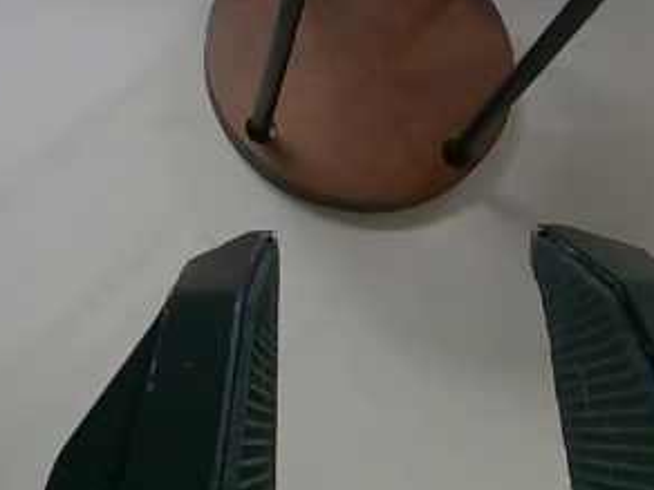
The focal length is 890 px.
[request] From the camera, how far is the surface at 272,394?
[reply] approx. 8.5 centimeters
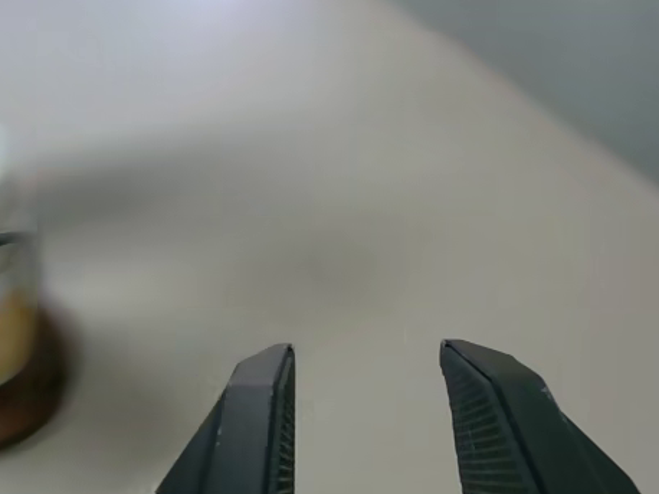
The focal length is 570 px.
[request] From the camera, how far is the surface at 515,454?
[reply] approx. 6.7 centimeters
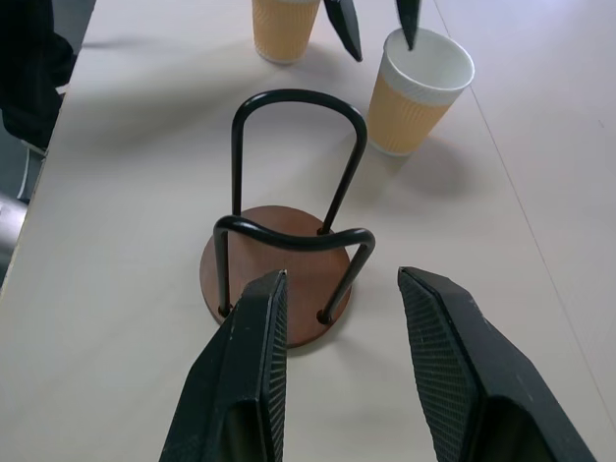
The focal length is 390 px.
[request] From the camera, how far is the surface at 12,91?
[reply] approx. 89.8 centimeters
